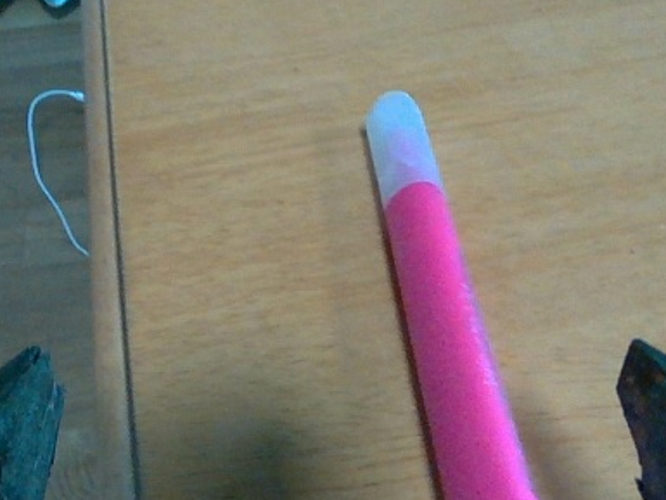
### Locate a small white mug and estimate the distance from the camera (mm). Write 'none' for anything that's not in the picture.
none

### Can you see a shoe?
no

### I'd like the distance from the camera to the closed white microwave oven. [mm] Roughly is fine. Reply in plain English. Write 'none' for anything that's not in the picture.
none

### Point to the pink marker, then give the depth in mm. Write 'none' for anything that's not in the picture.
(457,367), 138 millimeters

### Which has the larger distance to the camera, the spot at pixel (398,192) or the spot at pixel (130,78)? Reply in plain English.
The spot at pixel (130,78) is more distant.

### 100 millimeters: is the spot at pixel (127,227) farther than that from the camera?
yes

